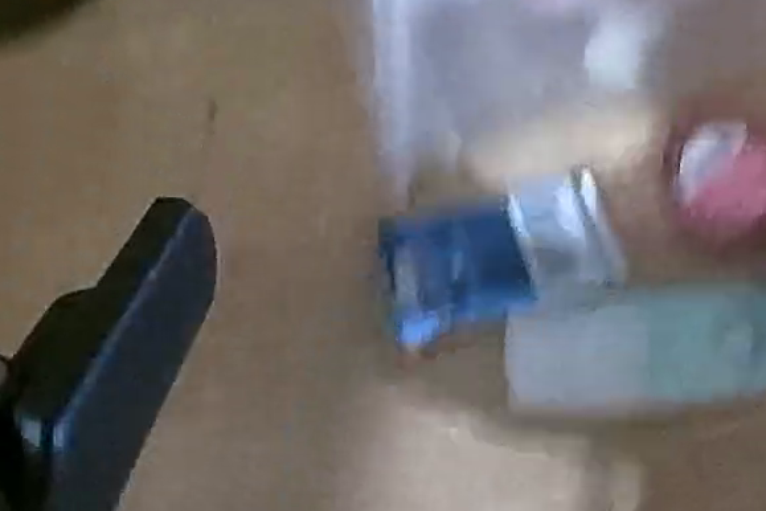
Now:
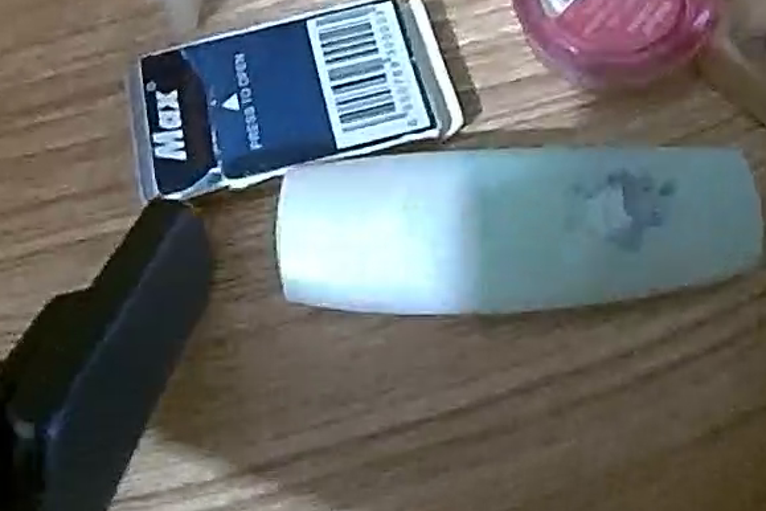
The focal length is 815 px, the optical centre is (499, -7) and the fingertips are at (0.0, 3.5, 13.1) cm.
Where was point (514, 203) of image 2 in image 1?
[673, 334]
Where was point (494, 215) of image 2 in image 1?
[659, 343]
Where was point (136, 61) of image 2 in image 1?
[368, 233]
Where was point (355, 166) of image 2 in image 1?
[556, 312]
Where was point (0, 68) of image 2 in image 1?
[229, 233]
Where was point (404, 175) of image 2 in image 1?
[595, 318]
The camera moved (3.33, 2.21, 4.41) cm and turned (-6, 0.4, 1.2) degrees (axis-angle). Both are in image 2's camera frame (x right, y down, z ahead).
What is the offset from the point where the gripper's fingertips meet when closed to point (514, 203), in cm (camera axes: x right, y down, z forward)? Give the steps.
In image 1: (673, 334)
Lens distortion: too large to triangulate
Depth by eye ≈ 11.2 cm
Right of the camera = (x - centre x) × depth / focal length = (514 - 499) × 11.2 / 815 = 0.2 cm
Down from the camera = (y - centre y) × depth / focal length = (203 - (-7)) × 11.2 / 815 = 2.9 cm
From the fingertips = (right, down, depth) - fingertips = (0.2, 2.9, 11.2) - (0.0, 3.5, 13.1) = (0.2, -0.6, -1.9) cm
Between the fingers? yes
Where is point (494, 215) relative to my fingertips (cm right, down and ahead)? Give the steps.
In image 1: (659, 343)
Lens distortion: too large to triangulate
Depth by eye ≈ 11.1 cm
Right of the camera = (x - centre x) × depth / focal length = (494 - 499) × 11.1 / 815 = -0.1 cm
Down from the camera = (y - centre y) × depth / focal length = (215 - (-7)) × 11.1 / 815 = 3.0 cm
From the fingertips = (right, down, depth) - fingertips = (-0.1, 3.0, 11.1) - (0.0, 3.5, 13.1) = (-0.1, -0.5, -2.0) cm
Between the fingers? yes
